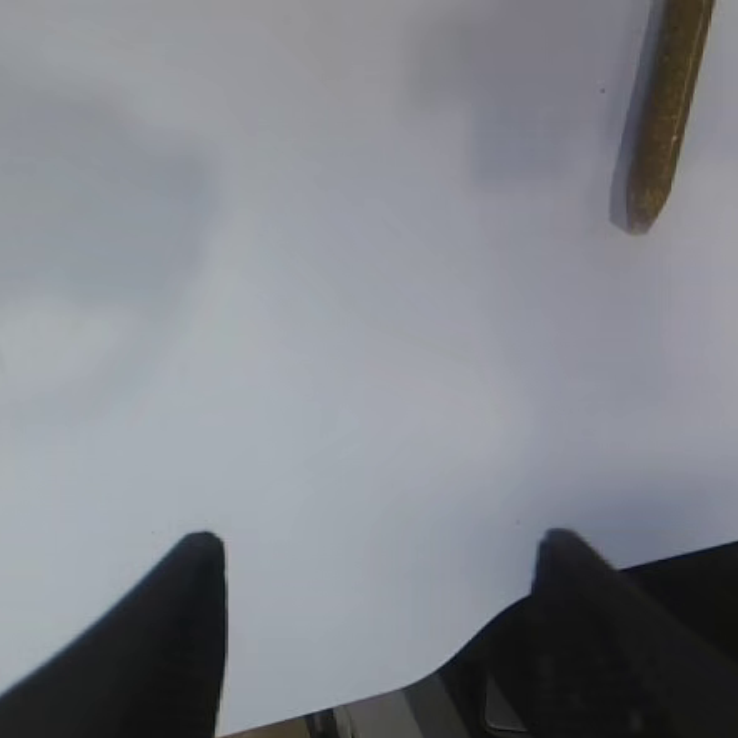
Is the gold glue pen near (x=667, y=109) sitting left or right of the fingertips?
Hmm, right.

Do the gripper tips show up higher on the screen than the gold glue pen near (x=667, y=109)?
No.

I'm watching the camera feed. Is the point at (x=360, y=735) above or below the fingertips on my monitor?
The point at (x=360, y=735) appears below the fingertips in the image.

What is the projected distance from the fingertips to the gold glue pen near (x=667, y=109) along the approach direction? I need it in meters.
Around 0.178 m forward.

